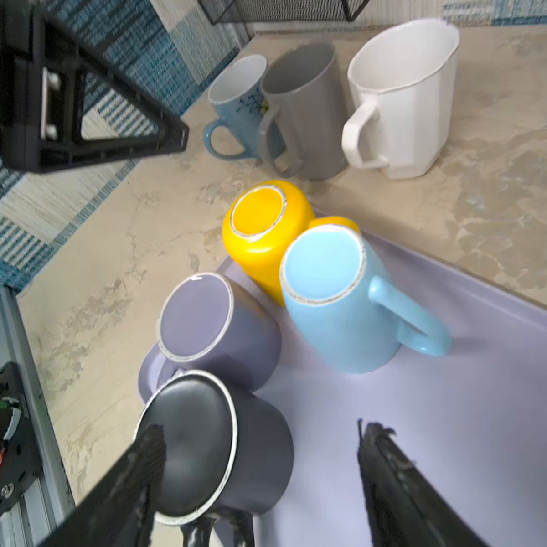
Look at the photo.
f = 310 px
[request] Suppose an object were set at the exact midpoint of the white mug at (x=402, y=69) and the small blue mug at (x=235, y=112). Would it show up right of the white mug at (x=402, y=69) in the image?
[reply] no
[request] Which way would you flick the yellow mug at (x=268, y=215), right or left from the camera's view, to widen its gap to the white mug at (x=402, y=69)?
[reply] left
[request] Suppose a lens blur is added that grows stronger with distance from the camera. Which of the small blue mug at (x=235, y=112) or the pale blue mug at (x=356, y=317) would be less blurred?
[reply] the pale blue mug
[request] If the camera fired its flash, would the small blue mug at (x=235, y=112) catch more of that light than the grey mug at (x=219, y=335)?
[reply] no
[request] If fog creeps into the image from the bottom edge, which of the white mug at (x=402, y=69) or the pale blue mug at (x=356, y=317) is swallowed first?
[reply] the pale blue mug
[request] Scanning the image like a line of Arabic text, which would you come to first, the yellow mug at (x=268, y=215) or the pale blue mug at (x=356, y=317)?
[reply] the pale blue mug
